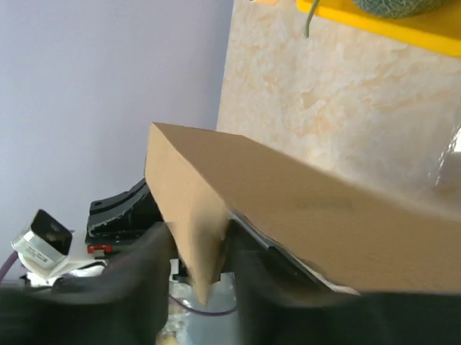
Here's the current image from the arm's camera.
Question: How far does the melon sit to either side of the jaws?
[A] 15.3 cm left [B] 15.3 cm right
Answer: B

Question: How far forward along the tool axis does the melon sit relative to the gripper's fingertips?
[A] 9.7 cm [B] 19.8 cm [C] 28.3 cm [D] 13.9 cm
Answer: B

